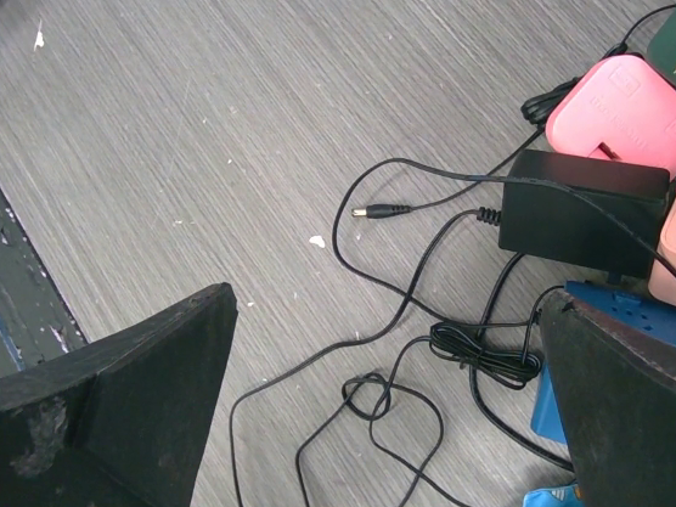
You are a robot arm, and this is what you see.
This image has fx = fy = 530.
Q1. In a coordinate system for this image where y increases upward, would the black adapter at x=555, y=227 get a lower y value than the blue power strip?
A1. No.

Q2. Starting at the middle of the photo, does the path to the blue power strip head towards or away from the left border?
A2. Away from.

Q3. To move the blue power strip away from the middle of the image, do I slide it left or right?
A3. Right.

